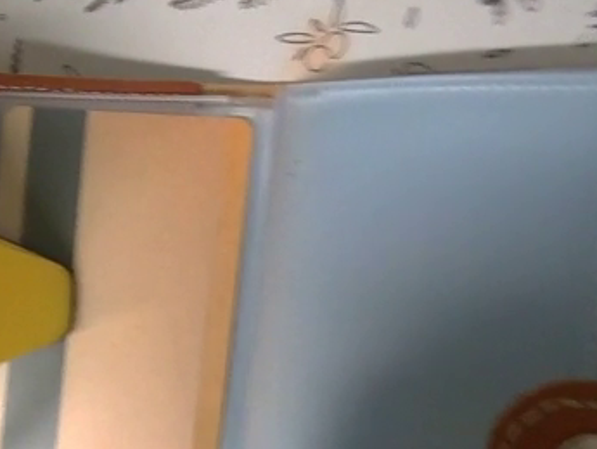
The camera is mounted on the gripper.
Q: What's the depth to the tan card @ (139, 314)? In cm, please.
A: 13.2 centimeters
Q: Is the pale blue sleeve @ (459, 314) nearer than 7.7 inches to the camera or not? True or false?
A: True
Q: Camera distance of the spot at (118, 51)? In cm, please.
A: 15.5 centimeters
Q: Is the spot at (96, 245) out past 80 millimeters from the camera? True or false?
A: True
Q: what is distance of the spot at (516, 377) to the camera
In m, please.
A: 0.100 meters
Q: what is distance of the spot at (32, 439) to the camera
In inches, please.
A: 5.3 inches
